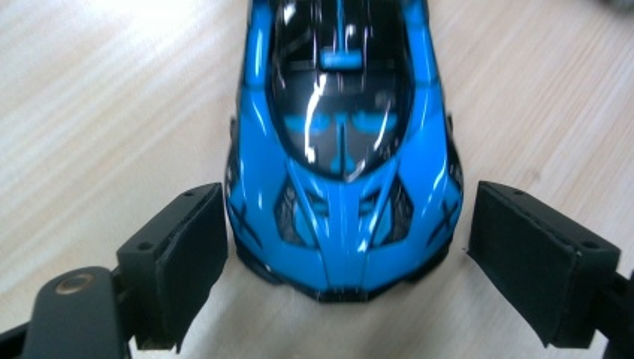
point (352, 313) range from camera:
10.2 centimetres.
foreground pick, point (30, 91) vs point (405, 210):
Point (405, 210).
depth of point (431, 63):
8.9 centimetres.
